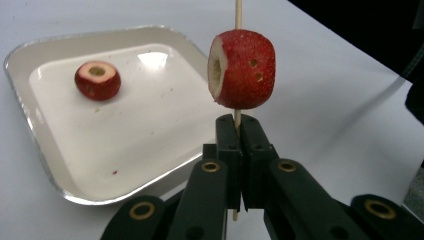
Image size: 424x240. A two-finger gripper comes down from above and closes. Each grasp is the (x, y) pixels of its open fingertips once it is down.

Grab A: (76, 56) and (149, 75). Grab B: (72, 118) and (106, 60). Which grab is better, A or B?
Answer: B

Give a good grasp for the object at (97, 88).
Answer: [[59, 90], [135, 85]]

